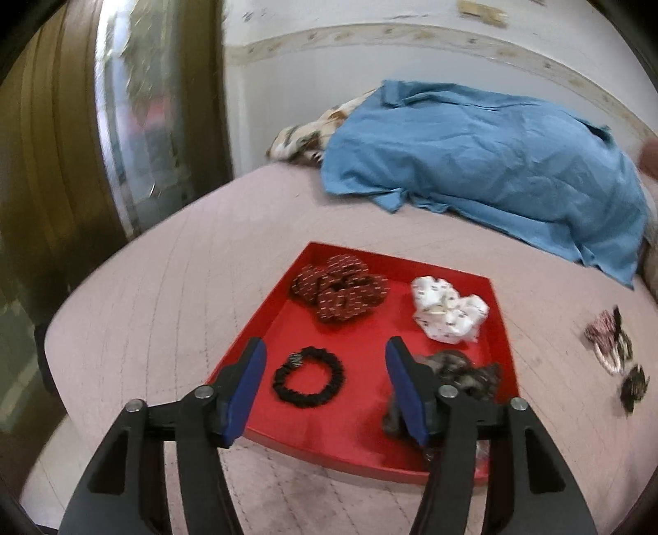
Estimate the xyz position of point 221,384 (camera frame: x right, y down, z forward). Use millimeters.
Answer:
(-41, 43, 87)

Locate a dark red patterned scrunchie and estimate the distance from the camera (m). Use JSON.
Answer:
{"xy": [338, 291], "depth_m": 0.255}

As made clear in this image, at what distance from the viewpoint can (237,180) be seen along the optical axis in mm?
681

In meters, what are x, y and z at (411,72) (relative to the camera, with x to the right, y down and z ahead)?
(0.296, -0.715, 0.639)

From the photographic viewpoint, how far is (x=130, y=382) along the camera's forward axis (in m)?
0.182

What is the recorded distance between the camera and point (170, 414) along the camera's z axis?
0.067 meters

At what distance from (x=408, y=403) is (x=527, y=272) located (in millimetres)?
426

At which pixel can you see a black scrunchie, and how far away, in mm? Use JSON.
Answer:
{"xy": [308, 377], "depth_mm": 204}

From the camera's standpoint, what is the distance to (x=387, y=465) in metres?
0.141

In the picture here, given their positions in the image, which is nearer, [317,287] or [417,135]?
[317,287]

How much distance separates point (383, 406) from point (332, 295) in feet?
0.385

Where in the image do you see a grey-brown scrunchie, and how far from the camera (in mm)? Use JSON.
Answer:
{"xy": [468, 375], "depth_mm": 150}

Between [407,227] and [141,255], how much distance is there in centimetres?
50.8

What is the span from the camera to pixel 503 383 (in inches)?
6.77

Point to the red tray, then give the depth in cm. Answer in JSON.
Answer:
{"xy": [255, 329], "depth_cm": 21.8}

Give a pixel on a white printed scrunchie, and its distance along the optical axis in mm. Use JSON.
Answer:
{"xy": [449, 309], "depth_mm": 232}

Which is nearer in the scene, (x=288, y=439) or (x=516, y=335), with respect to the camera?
(x=288, y=439)

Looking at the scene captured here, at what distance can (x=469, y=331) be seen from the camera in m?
0.210

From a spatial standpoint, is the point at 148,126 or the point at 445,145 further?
the point at 148,126

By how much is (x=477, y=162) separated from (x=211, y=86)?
3.462 feet

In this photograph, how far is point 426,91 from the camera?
0.630 meters

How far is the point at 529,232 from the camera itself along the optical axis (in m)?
0.443
